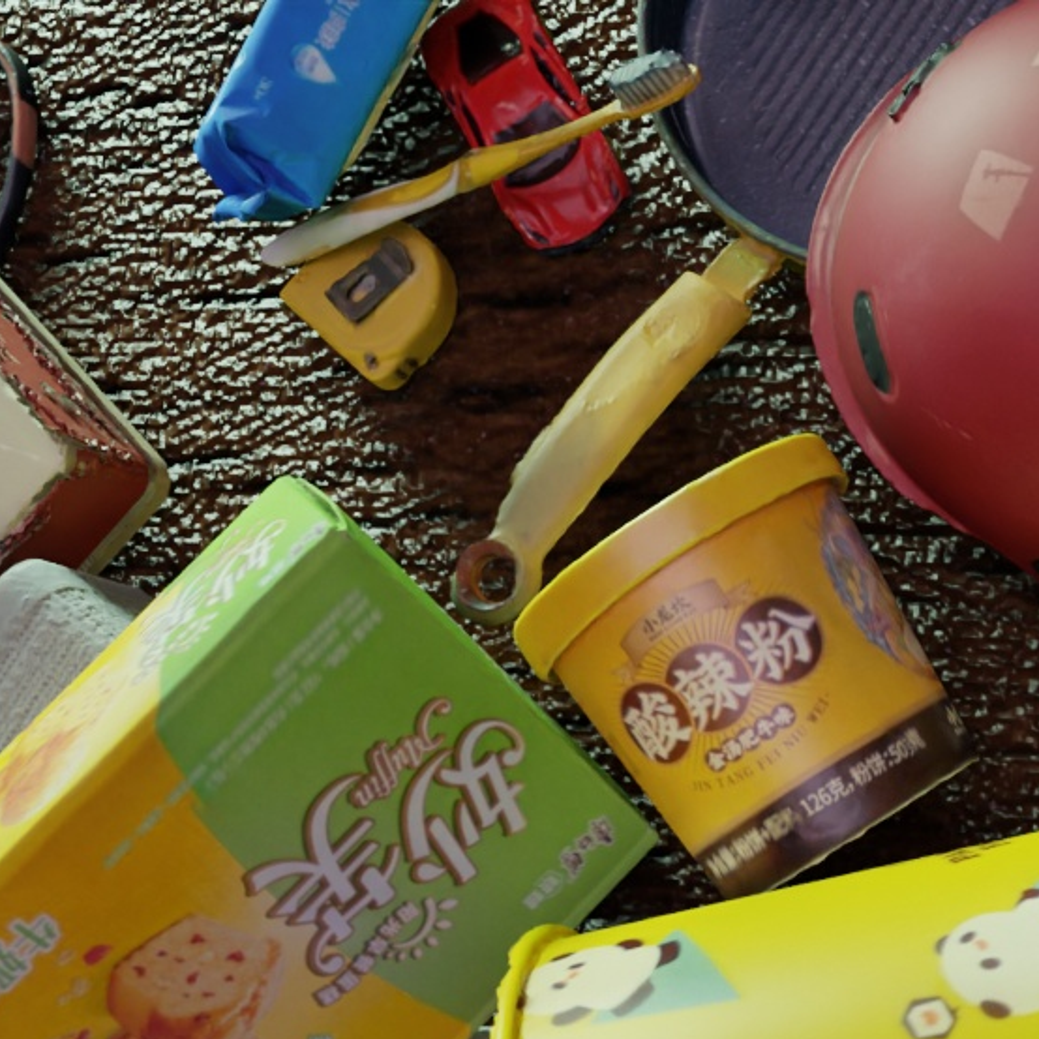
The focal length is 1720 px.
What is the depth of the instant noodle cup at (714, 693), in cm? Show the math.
Edges: (646, 511), (858, 838)
Real size ≈ 12.4 cm
Size in the image = √((858 − 646)² + (838 − 511)²) = 390 px
Distance from the camera = focal length × real size / size in the image = 1720 × 12.4 / 390 = 54.7 cm
